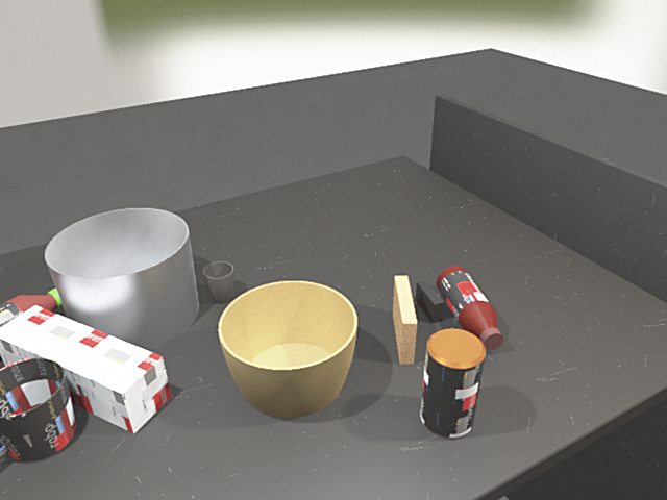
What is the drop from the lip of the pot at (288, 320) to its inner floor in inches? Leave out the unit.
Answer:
3.8
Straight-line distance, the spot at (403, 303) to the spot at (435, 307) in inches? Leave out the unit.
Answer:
3.3
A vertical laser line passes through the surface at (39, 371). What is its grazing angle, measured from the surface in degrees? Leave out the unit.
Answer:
5
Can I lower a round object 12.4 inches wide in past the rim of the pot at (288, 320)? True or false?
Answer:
False.
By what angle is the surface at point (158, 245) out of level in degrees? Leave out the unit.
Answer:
88
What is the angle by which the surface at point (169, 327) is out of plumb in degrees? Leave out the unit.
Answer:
2
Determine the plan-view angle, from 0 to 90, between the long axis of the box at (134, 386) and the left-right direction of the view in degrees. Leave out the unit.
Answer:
28
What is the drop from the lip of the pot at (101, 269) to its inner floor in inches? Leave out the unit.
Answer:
5.3
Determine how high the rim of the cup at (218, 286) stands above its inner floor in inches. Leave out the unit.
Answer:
2.0
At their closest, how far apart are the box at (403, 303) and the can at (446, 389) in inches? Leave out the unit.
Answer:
2.7
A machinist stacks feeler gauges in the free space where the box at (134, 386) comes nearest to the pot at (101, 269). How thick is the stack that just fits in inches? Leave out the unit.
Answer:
0.5
